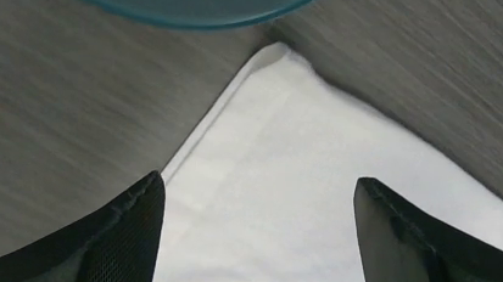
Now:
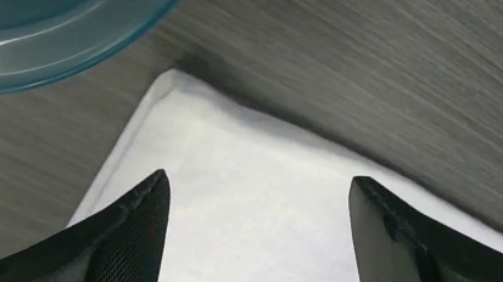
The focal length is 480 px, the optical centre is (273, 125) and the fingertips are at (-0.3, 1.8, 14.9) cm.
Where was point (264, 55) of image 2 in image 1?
[341, 40]
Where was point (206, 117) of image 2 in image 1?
[290, 88]
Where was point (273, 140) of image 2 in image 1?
[339, 111]
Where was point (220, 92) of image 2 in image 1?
[308, 67]
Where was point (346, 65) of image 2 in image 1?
[401, 53]
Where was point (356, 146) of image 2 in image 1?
[402, 121]
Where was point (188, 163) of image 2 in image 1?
[268, 127]
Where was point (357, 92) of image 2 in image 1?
[407, 77]
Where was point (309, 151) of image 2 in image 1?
[366, 122]
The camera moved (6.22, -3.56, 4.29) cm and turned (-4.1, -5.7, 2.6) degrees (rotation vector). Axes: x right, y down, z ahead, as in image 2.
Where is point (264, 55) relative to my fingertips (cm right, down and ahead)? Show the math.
In image 1: (341, 40)
Lens distortion: small
With the camera's turn undone = (341, 40) rotated by (4.1, 5.7, -2.6) degrees = (387, -2)
Parallax in x = 387 − 264 = 123 px
Pixels from centre = 387 − 273 = 114 px
Depth = (focal length × move right − pixels from centre × move ahead) ÷ parallax = (480 × 6.22 − 114 × 4.29) ÷ 123 = (2985.6 − 489.06) ÷ 123 = 2496.54 ÷ 123 = 20.3 cm
Right of the camera = (x − centre x) × depth ÷ focal length = (264 − 273) × 20.3 ÷ 480 = -0.4 cm
Down from the camera = (y − centre y) × depth ÷ focal length = (55 − 125) × 20.3 ÷ 480 = -3.0 cm
From the fingertips = (right, down, depth) − fingertips = (-0.4, -3.0, 20.3) − (-0.3, 1.8, 14.9) = (-0.1, -4.8, 5.4) cm
Between the fingers? no
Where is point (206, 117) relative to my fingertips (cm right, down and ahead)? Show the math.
In image 1: (290, 88)
Lens distortion: small
With the camera's turn undone = (290, 88) rotated by (4.1, 5.7, -2.6) degrees = (336, 51)
Parallax in x = 336 − 206 = 130 px
Pixels from centre = 336 − 273 = 63 px
Depth = (focal length × move right − pixels from centre × move ahead) ÷ parallax = (480 × 6.22 − 63 × 4.29) ÷ 130 = (2985.6 − 270.27) ÷ 130 = 2715.33 ÷ 130 = 20.9 cm
Right of the camera = (x − centre x) × depth ÷ focal length = (206 − 273) × 20.9 ÷ 480 = -2.9 cm
Down from the camera = (y − centre y) × depth ÷ focal length = (117 − 125) × 20.9 ÷ 480 = -0.3 cm
From the fingertips = (right, down, depth) − fingertips = (-2.9, -0.3, 20.9) − (-0.3, 1.8, 14.9) = (-2.6, -2.1, 6.0) cm
Between the fingers? no
